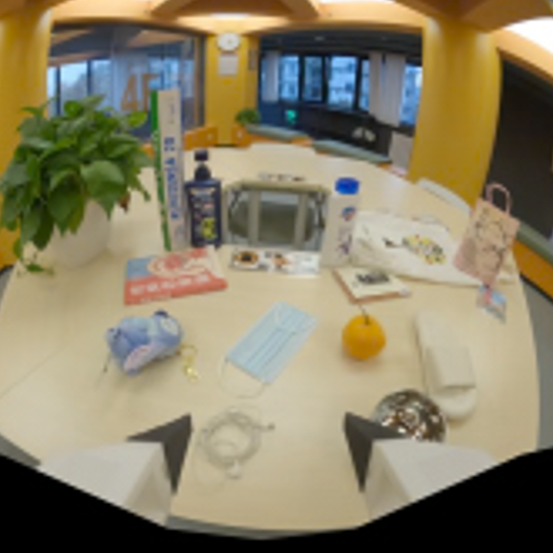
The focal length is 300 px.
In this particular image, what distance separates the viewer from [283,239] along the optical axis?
124.9 centimetres

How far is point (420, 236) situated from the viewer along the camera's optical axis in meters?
0.832

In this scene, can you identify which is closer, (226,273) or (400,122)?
(226,273)

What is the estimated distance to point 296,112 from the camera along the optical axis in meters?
5.442

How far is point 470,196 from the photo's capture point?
91.35 inches

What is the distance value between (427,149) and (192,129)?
3.777 meters

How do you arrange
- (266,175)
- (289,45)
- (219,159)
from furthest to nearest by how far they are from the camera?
(289,45), (219,159), (266,175)

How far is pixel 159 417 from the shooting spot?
1.133 feet

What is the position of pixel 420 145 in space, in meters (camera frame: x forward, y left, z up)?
(2.463, -1.457, 1.301)

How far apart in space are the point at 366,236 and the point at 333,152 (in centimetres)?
320.7

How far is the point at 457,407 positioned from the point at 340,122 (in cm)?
560.8

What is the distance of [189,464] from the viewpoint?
29.7cm

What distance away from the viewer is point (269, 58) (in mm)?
4908

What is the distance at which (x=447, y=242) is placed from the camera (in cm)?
82.2

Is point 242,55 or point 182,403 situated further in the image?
point 242,55

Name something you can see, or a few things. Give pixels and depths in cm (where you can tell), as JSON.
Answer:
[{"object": "table", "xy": [72, 353], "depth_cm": 40.2}, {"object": "metal bowl", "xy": [410, 413], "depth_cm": 30.1}, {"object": "white shoe", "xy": [444, 363], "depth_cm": 39.7}, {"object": "coiled cable", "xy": [232, 437]}]

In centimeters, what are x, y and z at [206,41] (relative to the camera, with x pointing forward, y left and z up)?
(364.0, 112.8, 399.8)

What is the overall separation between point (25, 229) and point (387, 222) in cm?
95.1
